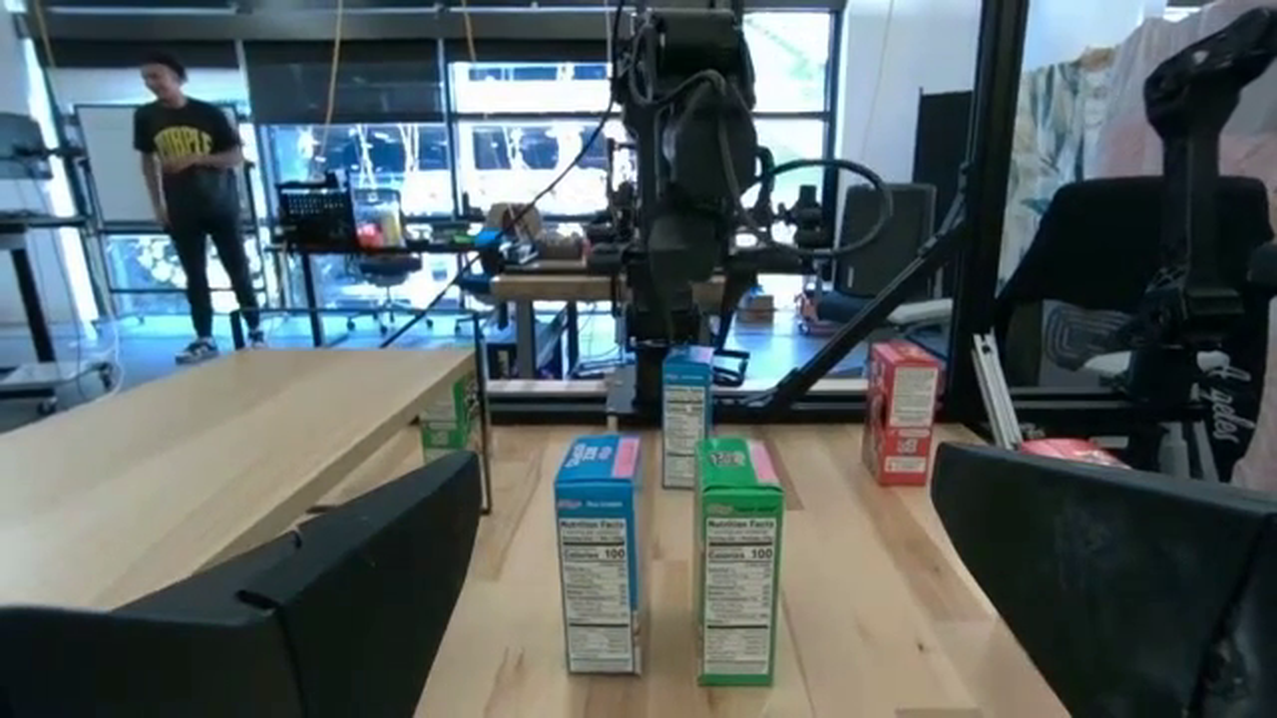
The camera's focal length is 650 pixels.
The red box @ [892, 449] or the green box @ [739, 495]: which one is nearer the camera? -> green box
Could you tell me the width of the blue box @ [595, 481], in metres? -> 0.048
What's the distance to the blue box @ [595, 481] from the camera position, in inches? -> 14.0
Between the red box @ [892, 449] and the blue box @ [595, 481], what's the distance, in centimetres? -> 37.5
